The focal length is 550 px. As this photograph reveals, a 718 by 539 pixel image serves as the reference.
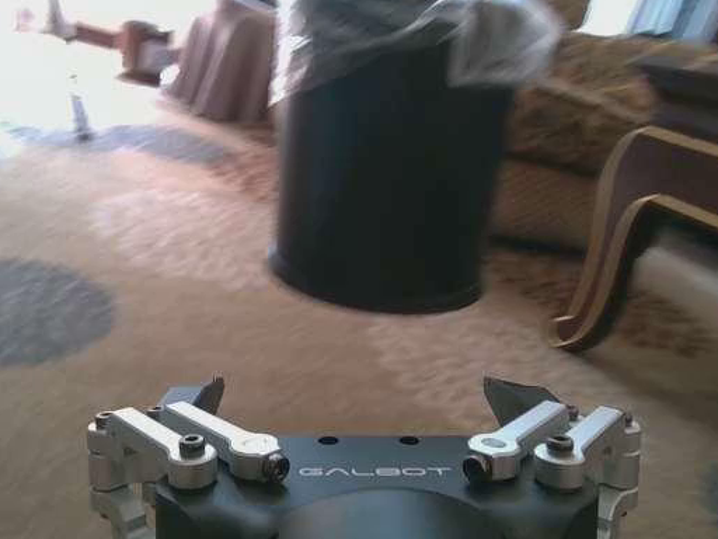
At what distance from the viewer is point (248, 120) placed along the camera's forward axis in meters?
2.135

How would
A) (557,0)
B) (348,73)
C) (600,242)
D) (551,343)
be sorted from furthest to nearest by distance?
(557,0) → (551,343) → (600,242) → (348,73)

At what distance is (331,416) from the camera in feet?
2.154

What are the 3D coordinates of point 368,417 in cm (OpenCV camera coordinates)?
(1.0, 18.1, 67.6)

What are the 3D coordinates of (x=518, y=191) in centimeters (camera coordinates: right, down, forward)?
(39.3, -19.4, 138.2)

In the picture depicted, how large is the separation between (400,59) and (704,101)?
22.56 inches

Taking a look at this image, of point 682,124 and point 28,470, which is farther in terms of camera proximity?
point 682,124

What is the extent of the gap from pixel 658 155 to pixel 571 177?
1.850 ft

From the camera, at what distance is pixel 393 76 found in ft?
1.408

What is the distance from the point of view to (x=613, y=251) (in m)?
0.895

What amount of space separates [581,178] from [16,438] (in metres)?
1.309

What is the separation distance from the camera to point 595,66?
5.260ft

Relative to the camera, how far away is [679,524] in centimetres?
66.4

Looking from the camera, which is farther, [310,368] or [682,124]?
[682,124]

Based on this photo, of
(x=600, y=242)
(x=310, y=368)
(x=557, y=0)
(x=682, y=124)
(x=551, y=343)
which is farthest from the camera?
(x=557, y=0)

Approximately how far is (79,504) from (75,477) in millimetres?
30

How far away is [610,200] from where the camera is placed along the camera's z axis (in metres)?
0.910

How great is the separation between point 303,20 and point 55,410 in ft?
1.463

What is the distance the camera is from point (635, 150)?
0.866 metres

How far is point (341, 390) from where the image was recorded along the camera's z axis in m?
0.710

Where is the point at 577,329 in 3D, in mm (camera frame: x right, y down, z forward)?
(376, 103, 970)

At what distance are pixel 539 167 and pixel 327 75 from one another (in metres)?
1.019
